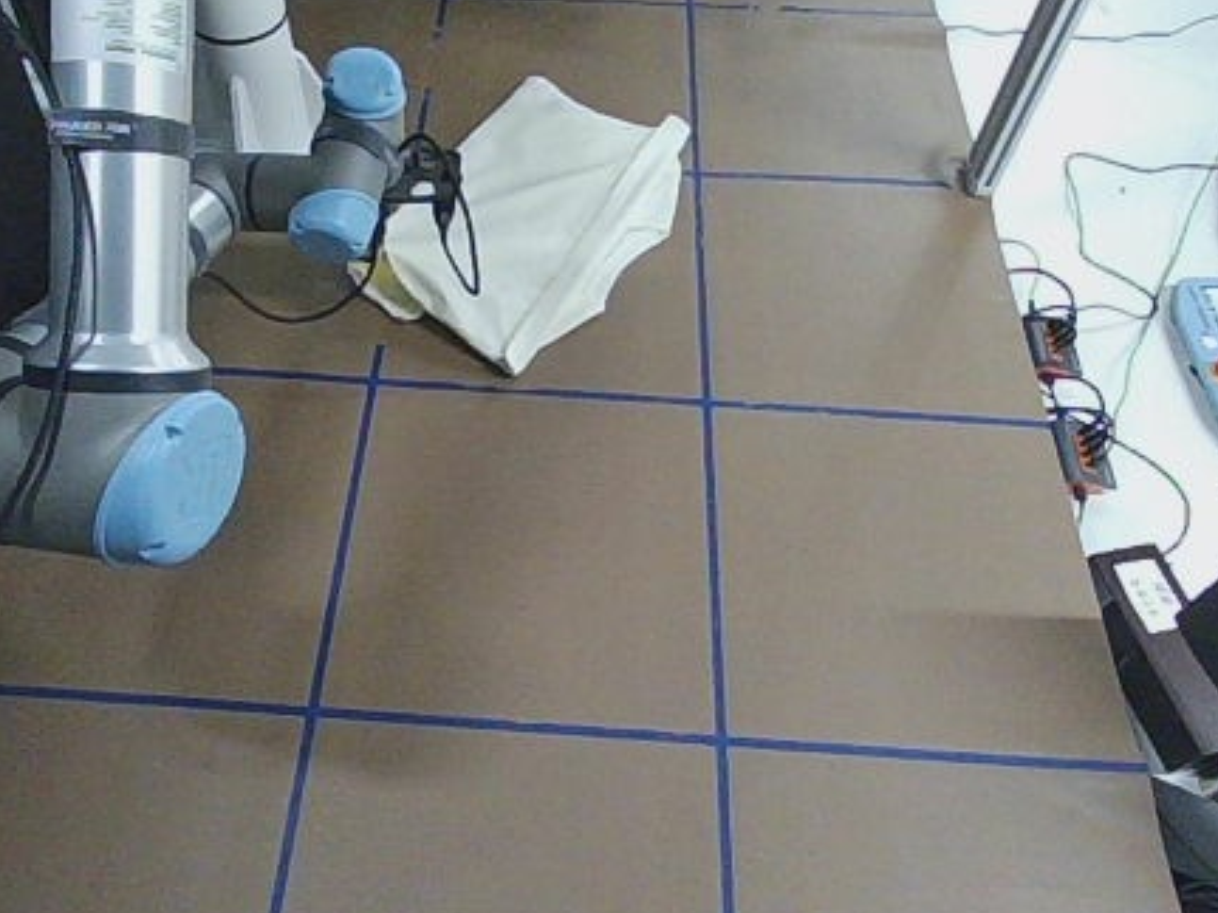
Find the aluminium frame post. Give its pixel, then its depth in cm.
(1058, 38), 122.5 cm
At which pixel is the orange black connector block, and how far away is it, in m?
(1052, 340), 1.374 m
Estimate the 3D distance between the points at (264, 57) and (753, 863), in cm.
106.3
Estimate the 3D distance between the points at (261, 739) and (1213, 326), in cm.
131.6
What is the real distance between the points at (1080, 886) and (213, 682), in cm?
82.4
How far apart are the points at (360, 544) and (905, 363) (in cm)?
68.9
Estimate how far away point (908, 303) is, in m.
1.323
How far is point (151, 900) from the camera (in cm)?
91.8
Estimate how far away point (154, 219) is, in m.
0.649
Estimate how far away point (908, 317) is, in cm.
131.1
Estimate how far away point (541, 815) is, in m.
0.965
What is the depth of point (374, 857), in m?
0.943
